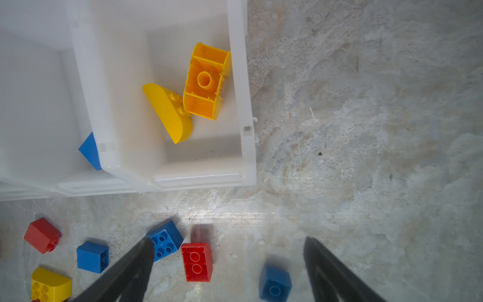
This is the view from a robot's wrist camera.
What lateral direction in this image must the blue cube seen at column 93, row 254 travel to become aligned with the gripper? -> right
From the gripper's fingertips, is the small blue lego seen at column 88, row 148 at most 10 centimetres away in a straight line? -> No
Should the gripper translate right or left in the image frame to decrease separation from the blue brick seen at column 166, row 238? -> left
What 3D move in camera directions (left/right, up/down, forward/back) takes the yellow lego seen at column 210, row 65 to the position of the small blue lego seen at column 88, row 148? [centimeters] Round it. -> left 14, down 7, forward 4
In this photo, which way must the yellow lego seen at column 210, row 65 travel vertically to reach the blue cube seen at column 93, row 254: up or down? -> down
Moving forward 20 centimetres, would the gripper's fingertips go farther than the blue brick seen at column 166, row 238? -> Yes
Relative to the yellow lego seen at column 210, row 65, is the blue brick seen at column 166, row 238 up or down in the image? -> down
